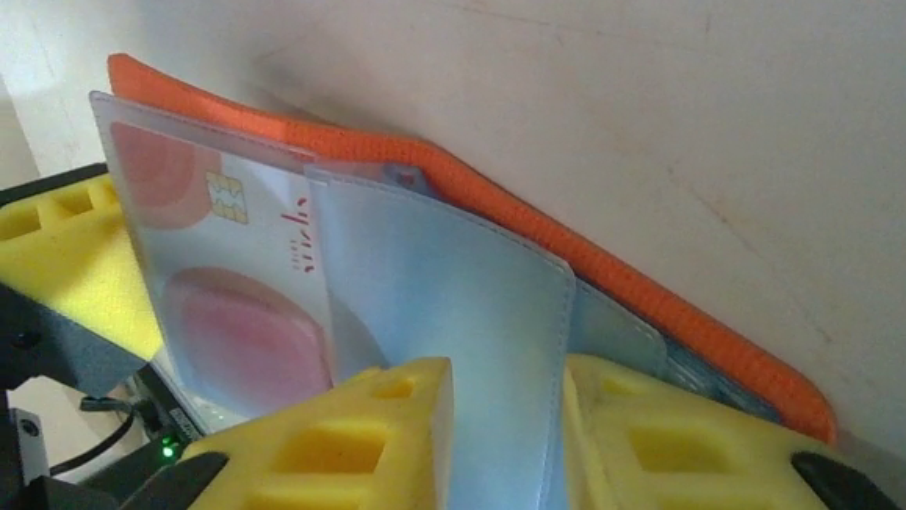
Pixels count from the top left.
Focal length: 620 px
<question>Right or left: which way to slide the gripper toward the card seen at 219,244? Tell me briefly.</question>
<answer>Left, that's it.</answer>
<question>Does the TCP fall short of the card seen at 219,244 after 2 centimeters along its heading?</question>
<answer>yes</answer>
